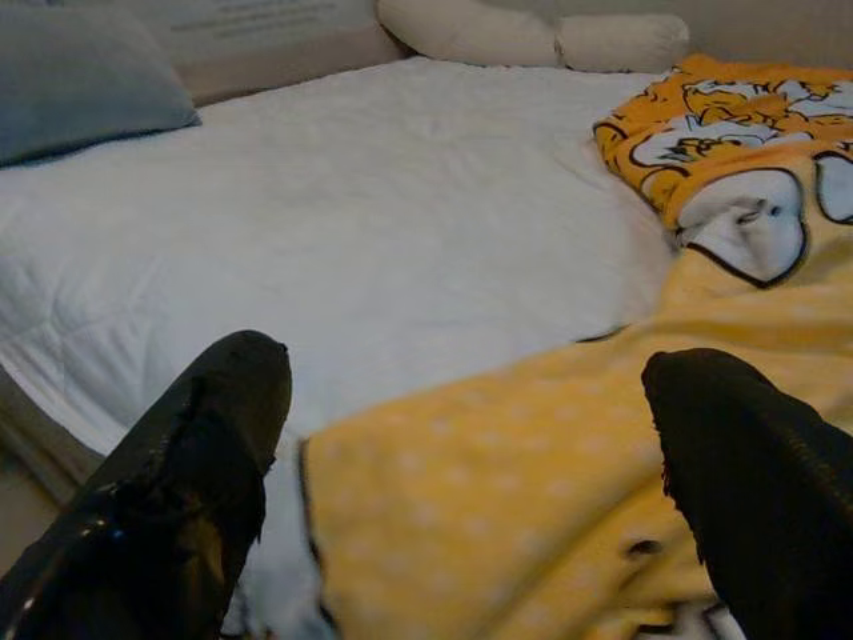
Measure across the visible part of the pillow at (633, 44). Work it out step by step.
Real span ≈ 26.3 cm
Edge pixels: (557, 44), (688, 44)
Span in pixels = 688 - 557 = 131 px
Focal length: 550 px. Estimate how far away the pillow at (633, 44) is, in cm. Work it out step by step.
Distance = focal length × real span / span in pixels = 550 × 26.3 / 131 = 110.4 cm
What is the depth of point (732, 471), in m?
0.077
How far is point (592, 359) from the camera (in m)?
0.305
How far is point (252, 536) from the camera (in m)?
0.077
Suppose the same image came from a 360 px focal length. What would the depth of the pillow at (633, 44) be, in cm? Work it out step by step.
Distance = focal length × real span / span in pixels = 360 × 26.3 / 131 = 72.3 cm
